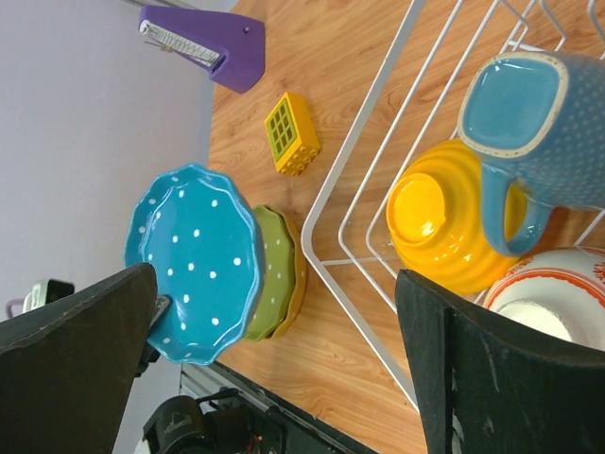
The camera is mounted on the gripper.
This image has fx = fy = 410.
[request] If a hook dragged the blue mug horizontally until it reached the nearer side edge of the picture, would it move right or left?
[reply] right
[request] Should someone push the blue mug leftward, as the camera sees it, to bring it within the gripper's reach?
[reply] yes
